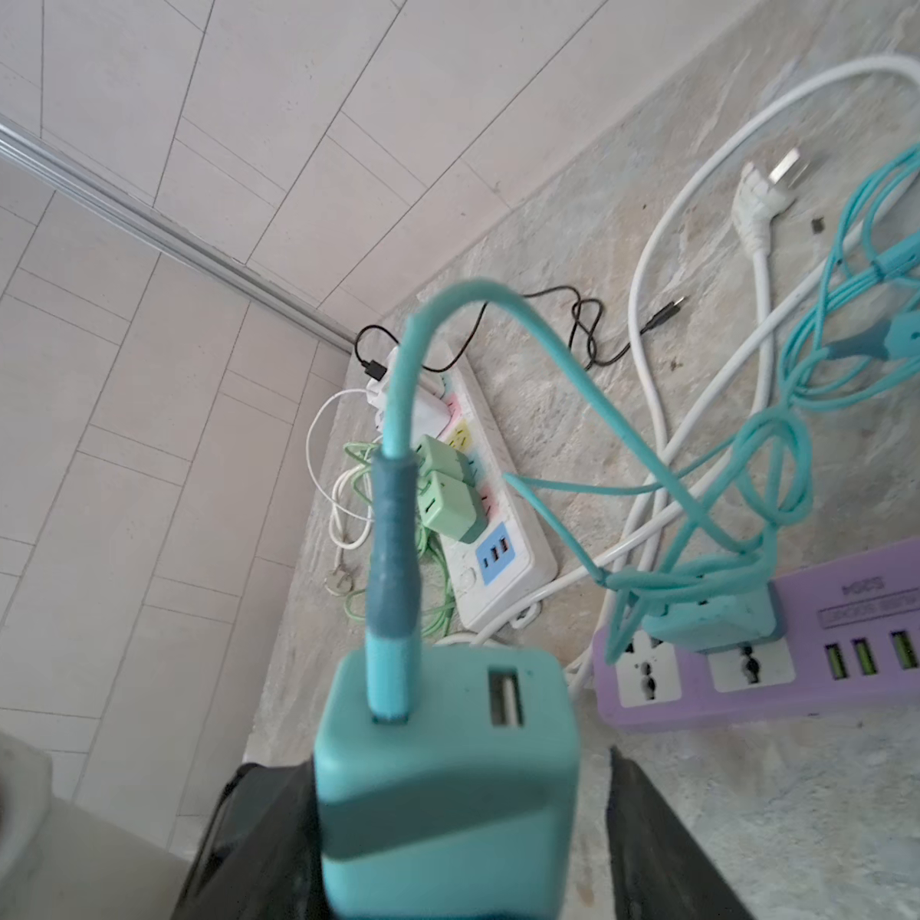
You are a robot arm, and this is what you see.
If the robot picked up the purple power strip at (874, 637), would it need to carry it left or right to reach the teal charger plug at (442, 765)? -> left
Should the gripper move up or down in the image if it needs to get away from the teal charger plug at (442, 765)? -> down
to bring the purple power strip at (874, 637) to the teal charger plug at (442, 765), closer to camera or farther from camera? -> closer
